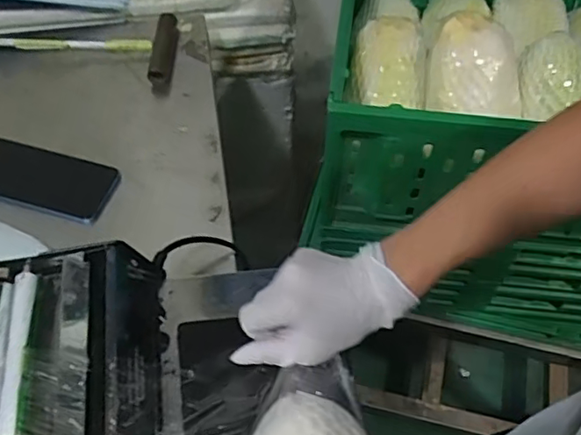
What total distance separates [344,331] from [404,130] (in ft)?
0.65

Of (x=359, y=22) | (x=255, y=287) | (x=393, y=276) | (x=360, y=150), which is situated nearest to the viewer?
(x=393, y=276)

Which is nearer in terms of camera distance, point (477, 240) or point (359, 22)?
point (477, 240)

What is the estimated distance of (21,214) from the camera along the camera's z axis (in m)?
0.64

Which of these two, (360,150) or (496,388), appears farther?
(496,388)

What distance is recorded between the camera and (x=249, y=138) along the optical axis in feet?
3.52

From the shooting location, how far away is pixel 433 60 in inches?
23.51

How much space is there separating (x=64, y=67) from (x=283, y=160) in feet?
1.59

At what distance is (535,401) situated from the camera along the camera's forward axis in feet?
4.16

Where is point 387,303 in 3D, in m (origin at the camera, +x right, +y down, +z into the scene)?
(0.071, 0.062, 0.422)

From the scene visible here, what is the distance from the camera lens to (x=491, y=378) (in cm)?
129.8

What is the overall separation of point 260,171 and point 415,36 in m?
0.55

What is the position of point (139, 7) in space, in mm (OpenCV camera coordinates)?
(-213, -296, 837)

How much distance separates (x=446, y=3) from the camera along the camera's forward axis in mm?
769

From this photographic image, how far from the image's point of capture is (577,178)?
38.1 cm

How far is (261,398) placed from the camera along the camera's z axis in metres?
0.41

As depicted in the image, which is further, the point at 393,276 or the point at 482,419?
the point at 482,419

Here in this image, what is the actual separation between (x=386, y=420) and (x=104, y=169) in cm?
85.0

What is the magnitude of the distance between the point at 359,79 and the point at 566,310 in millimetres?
407

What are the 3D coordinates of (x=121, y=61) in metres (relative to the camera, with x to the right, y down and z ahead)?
(-0.221, -0.204, 0.778)

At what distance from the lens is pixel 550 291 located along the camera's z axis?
2.356ft

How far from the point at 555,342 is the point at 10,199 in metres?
0.70

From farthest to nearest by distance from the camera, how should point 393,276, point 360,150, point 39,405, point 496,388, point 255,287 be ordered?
point 496,388 → point 360,150 → point 255,287 → point 393,276 → point 39,405
